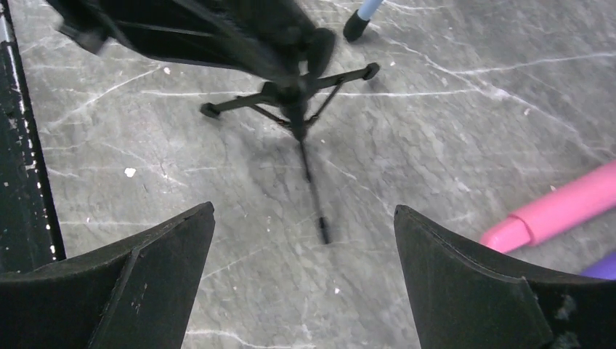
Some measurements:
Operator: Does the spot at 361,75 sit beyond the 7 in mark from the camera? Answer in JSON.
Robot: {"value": true}
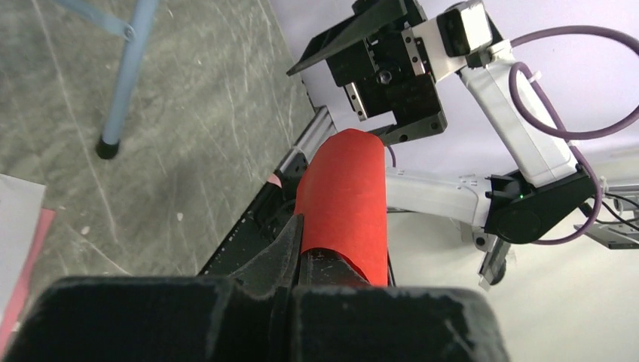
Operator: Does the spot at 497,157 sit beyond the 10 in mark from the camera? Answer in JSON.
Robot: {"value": true}
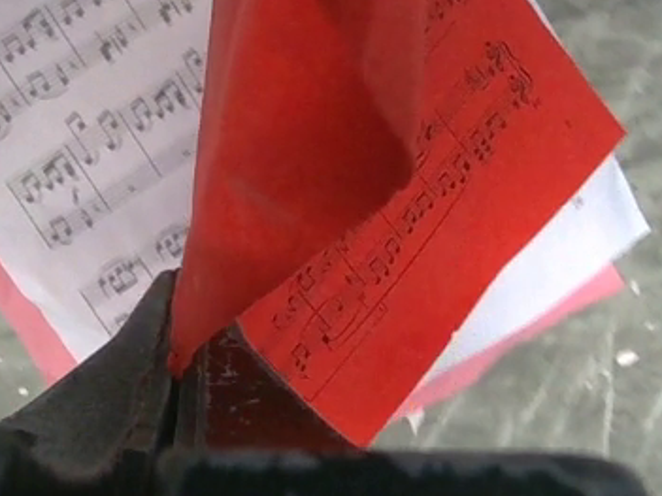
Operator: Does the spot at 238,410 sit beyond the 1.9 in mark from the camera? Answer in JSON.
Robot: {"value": true}
